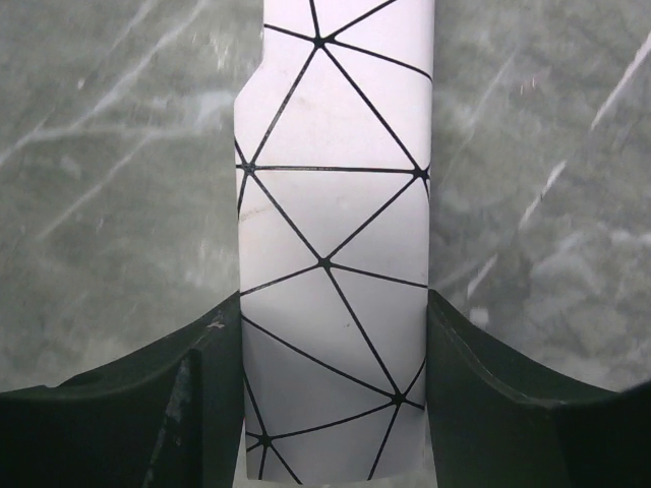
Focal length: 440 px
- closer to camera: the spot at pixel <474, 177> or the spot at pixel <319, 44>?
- The spot at pixel <319, 44>.
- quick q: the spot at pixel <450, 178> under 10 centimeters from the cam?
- No.
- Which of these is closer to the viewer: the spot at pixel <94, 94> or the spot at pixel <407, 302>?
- The spot at pixel <407, 302>.
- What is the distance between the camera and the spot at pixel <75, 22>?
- About 15.8 centimeters.
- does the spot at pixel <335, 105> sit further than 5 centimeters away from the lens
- Yes.
